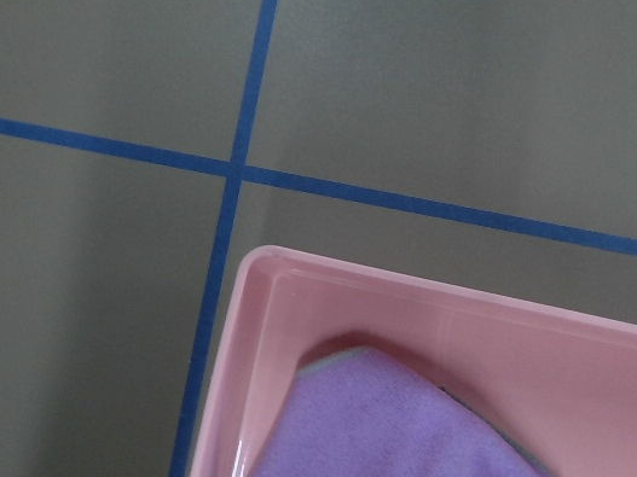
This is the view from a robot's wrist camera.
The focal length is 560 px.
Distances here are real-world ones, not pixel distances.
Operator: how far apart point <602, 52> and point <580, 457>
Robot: approx. 0.263 meters
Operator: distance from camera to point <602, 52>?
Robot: approx. 0.374 meters
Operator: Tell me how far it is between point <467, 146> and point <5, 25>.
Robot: approx. 0.312 meters
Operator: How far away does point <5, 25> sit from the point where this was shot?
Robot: approx. 0.366 meters
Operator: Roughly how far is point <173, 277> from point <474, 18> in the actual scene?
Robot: approx. 0.260 meters
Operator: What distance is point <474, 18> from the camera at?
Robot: approx. 0.373 meters
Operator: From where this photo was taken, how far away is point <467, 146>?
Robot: approx. 0.367 meters
